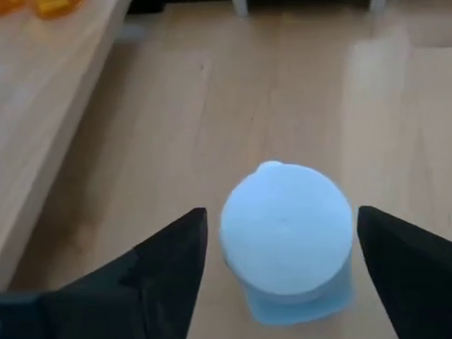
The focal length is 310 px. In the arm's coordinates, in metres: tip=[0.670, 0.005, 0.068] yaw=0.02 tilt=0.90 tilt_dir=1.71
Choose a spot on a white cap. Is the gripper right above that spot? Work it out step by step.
White cap: at (286, 239)
Where the gripper would land: (288, 220)
Error right in the image ≈ 0.000 m
Error up in the image ≈ -0.014 m
Image right, in the arm's axes = (cos(yaw), sin(yaw)) = (cos(0.02), sin(0.02)) = (1.000, 0.020)
Image up, in the arm's axes = (-sin(yaw), cos(yaw)) = (-0.020, 1.000)
Move = error right · image right + error up · image up = 0.000 · (1.000, 0.020) + (-0.014) · (-0.020, 1.000) = (0.000, -0.014) m
Target = tip + move = (0.670, 0.005) + (0.000, -0.014) = (0.670, -0.009) m
Length of the move = √(0.000² + (-0.014)²) = 0.014 m
Lined up (within 0.02 m)? 0.014 < 0.02, so yes
